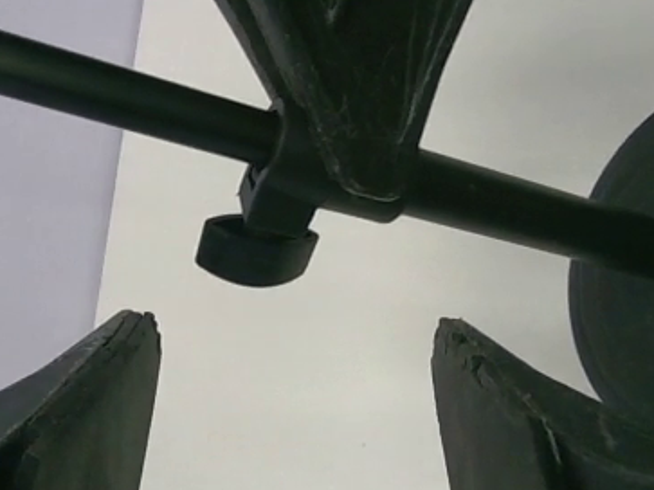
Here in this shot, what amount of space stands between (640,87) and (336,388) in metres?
0.257

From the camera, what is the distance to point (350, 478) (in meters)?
0.453

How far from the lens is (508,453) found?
9.5cm

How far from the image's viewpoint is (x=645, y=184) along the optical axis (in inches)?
8.27

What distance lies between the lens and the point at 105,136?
2.333ft

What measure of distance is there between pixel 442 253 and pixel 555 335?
86 mm

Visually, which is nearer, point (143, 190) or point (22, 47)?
point (22, 47)

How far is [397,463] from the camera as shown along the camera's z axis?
0.430 meters

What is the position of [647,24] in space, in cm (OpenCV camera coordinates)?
(16.1, -11.1, 35.8)

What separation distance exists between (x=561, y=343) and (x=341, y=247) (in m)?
0.167

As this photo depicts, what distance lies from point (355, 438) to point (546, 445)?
38.4cm

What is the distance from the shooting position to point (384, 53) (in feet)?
0.442

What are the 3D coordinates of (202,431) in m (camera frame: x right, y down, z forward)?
(-0.099, 0.149, 0.562)

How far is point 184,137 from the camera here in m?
0.141

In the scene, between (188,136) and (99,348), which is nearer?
(99,348)

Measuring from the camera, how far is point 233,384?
1.781 feet

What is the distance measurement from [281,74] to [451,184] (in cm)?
4.3

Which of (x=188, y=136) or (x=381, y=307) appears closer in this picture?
(x=188, y=136)

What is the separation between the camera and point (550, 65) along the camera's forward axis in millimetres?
392

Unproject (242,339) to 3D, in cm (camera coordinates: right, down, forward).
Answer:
(-6.5, 7.3, 54.3)

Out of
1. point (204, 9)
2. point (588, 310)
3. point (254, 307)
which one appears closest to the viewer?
point (588, 310)

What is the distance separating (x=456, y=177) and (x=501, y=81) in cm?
28.0

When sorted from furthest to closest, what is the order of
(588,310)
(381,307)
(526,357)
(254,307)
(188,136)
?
(254,307) > (381,307) > (526,357) > (588,310) > (188,136)
